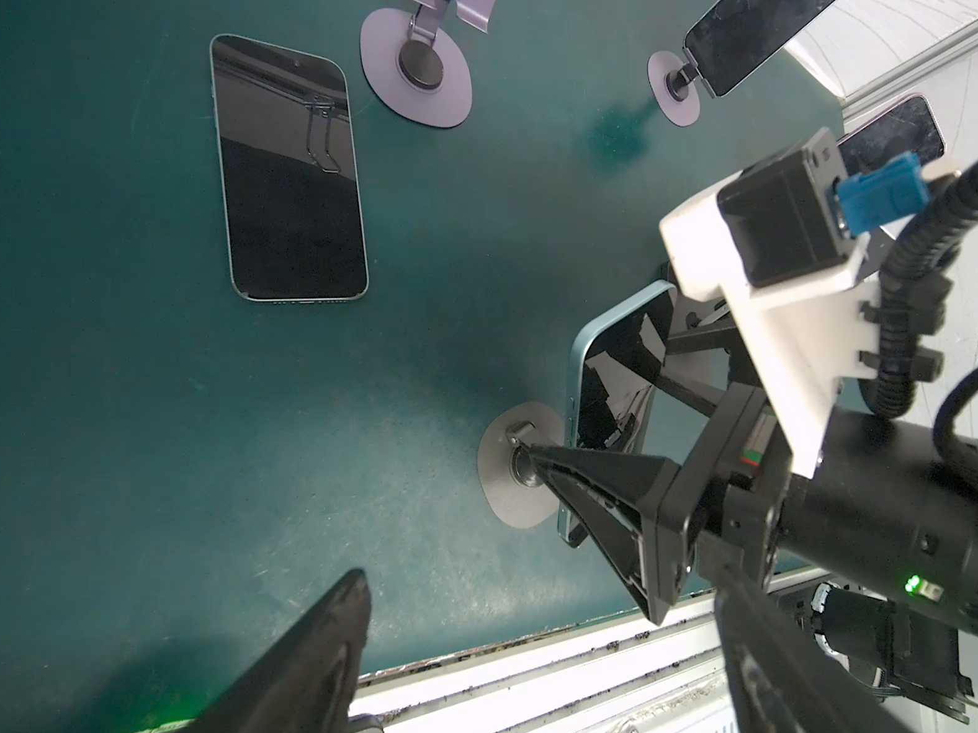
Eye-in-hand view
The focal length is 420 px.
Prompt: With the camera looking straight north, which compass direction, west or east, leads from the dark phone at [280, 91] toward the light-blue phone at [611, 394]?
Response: east

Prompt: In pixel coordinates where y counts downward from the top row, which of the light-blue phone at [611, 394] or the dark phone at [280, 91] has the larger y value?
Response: the light-blue phone

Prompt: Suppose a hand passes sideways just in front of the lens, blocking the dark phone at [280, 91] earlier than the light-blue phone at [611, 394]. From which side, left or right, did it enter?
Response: left

